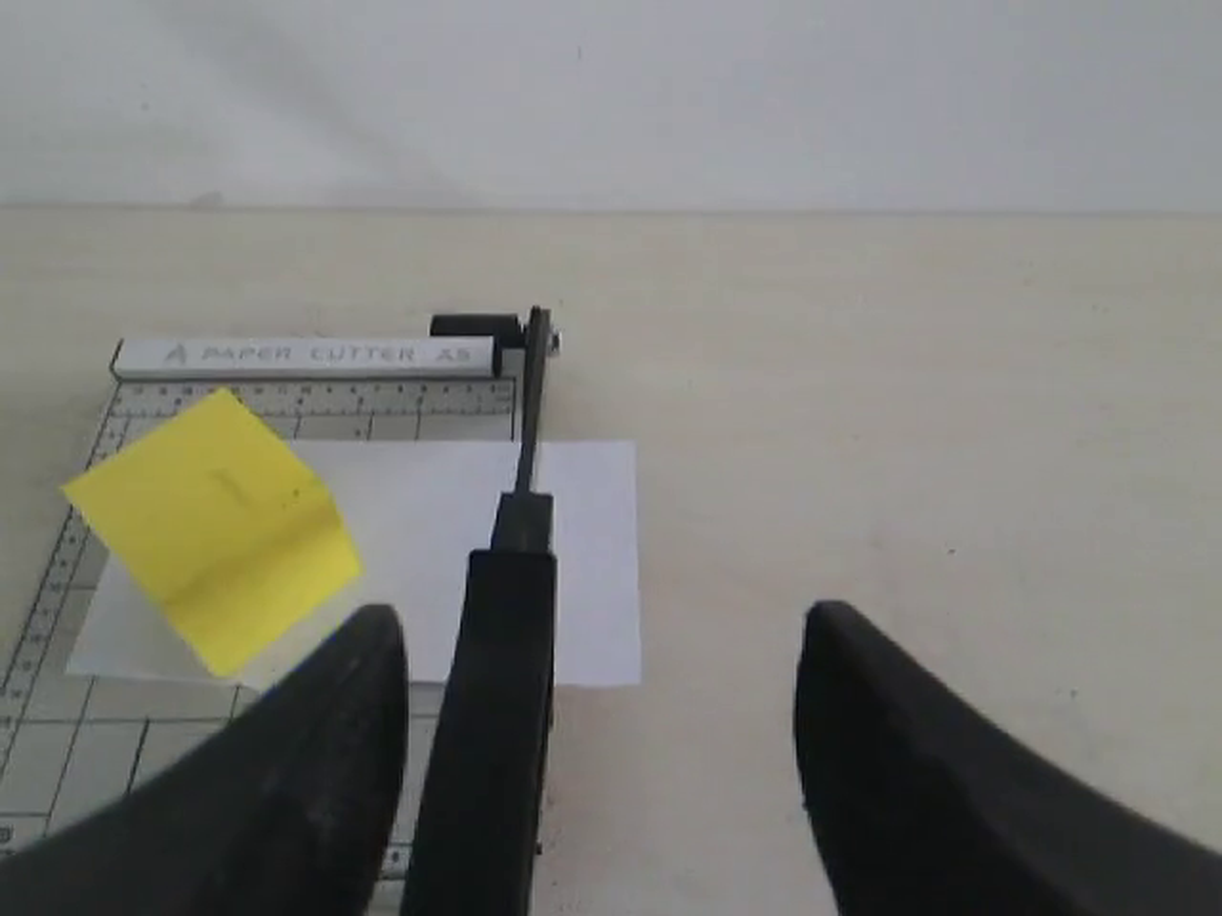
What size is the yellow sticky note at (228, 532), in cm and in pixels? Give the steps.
Actual span ~ 8.4 cm
Edge pixels: (149, 433), (299, 621)
Span in pixels = sqrt((299 - 149)**2 + (621 - 433)**2) = 241 px
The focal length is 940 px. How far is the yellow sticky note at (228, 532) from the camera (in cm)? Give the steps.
Depth = focal length * actual span / span in pixels = 940 * 8.4 / 241 = 32.8 cm
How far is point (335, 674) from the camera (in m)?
0.096
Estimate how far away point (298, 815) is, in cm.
8.0
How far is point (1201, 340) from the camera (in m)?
0.496
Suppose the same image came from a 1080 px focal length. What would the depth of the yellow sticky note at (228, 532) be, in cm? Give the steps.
Depth = focal length * actual span / span in pixels = 1080 * 8.4 / 241 = 37.6 cm
